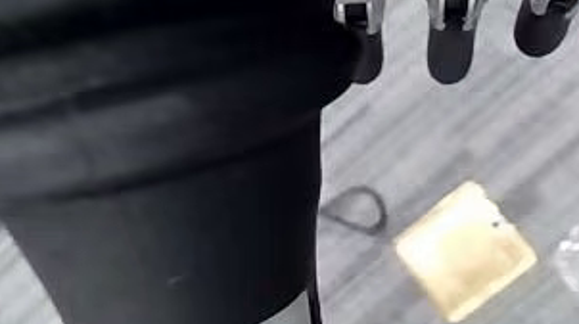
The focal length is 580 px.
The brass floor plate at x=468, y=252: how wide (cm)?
11.4cm

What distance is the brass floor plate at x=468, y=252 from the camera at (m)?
0.608m

